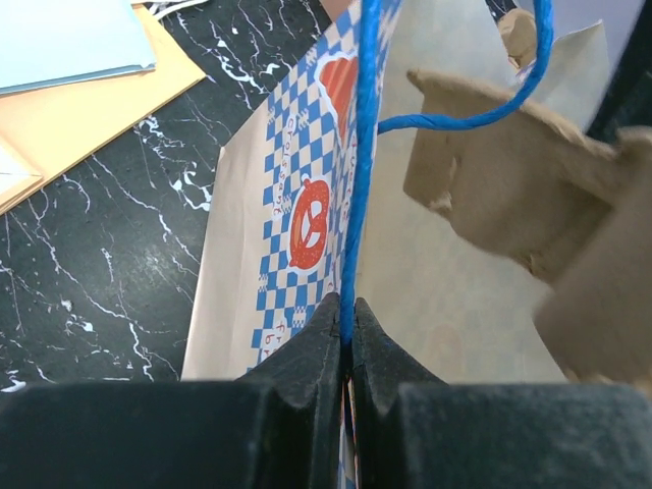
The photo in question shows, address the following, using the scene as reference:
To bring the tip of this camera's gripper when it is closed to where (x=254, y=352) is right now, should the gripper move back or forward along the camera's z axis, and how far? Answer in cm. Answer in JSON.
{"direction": "forward", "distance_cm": 6.2}

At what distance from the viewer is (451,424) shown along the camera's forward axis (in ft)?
0.101

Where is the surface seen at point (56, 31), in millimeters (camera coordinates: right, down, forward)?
(-209, -166, 354)

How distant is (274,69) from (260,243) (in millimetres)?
269

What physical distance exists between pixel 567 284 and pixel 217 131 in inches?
14.25

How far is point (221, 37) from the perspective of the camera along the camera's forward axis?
1.388 feet

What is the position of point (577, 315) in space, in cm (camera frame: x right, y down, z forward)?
(5.5, 1.5, 9.2)

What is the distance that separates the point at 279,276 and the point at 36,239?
0.770 feet

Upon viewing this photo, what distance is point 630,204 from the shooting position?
8.1 cm

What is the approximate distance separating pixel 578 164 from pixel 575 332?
0.043 m

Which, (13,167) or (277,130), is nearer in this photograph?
(277,130)

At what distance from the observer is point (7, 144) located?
33.2 cm

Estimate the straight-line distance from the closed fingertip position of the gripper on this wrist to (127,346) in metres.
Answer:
0.260

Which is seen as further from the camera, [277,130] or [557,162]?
[277,130]

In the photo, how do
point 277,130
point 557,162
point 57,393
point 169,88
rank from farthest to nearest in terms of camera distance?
point 169,88, point 277,130, point 557,162, point 57,393

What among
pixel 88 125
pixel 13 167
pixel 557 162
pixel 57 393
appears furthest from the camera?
pixel 88 125

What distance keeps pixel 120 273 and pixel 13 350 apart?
86 millimetres

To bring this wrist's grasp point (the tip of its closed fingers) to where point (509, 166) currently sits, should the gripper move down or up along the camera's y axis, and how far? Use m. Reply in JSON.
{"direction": "up", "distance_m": 0.043}

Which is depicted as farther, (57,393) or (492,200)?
(492,200)

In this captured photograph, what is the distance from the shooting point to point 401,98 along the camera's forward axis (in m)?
0.185

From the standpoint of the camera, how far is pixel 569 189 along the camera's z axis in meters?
0.112

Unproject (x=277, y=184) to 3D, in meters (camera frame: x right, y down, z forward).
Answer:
(-0.024, -0.030, 0.223)

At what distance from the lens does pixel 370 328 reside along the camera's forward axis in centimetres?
10.6

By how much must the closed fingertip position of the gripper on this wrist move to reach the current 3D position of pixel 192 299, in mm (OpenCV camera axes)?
(-117, 26, 221)

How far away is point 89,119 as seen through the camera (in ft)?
1.184

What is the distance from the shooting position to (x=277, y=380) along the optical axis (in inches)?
3.03

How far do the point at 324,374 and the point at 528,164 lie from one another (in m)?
0.085
